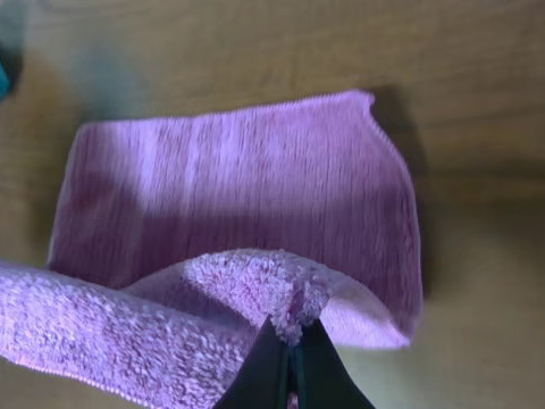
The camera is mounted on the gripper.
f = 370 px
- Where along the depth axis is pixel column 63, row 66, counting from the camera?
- 381 mm or so.
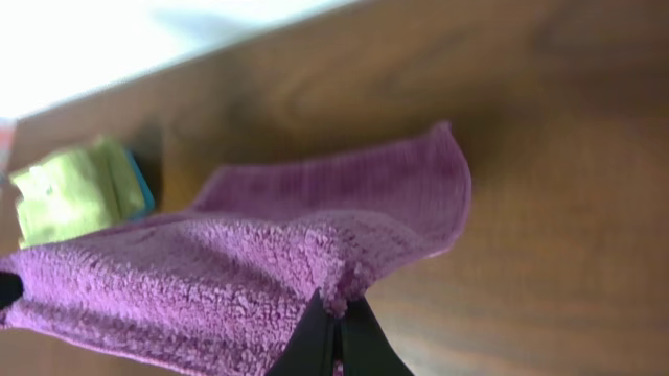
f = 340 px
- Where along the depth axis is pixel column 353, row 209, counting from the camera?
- 312 mm or so.
